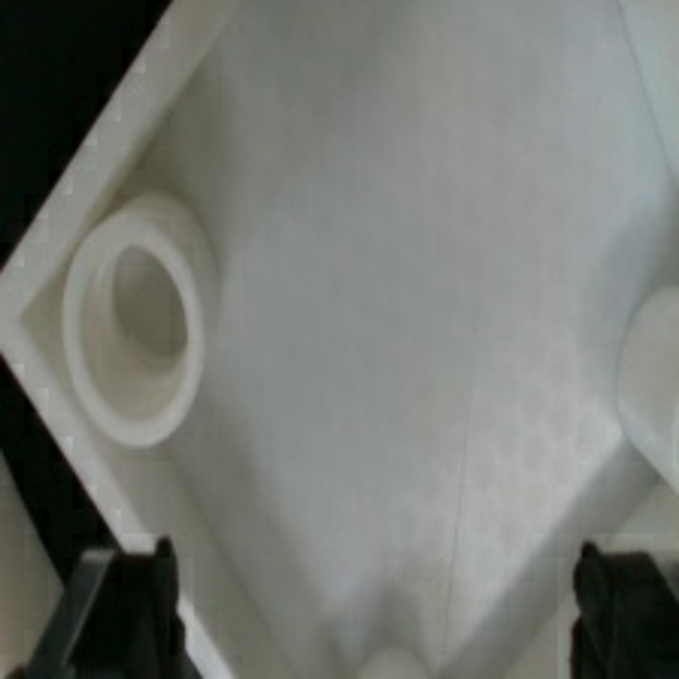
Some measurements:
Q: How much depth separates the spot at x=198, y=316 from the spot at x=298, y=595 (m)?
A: 0.044
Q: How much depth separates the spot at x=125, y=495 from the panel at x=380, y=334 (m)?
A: 0.021
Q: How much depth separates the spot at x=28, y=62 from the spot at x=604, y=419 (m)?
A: 0.032
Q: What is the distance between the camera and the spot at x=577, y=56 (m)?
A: 0.139
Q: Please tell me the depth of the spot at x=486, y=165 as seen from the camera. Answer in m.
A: 0.142
